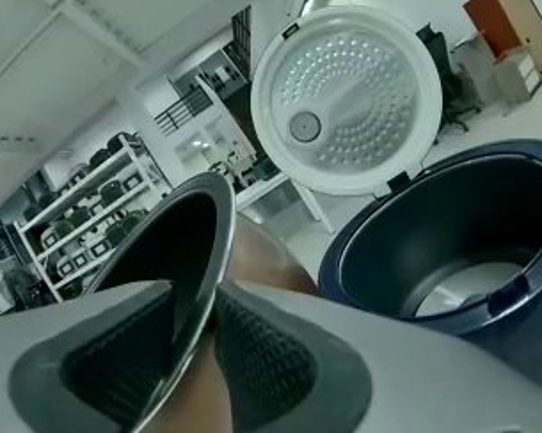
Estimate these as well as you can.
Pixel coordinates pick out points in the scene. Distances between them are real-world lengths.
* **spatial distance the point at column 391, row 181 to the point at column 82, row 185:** 3.12 m
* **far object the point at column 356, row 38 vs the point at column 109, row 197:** the point at column 109, row 197
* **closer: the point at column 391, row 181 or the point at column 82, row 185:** the point at column 391, row 181
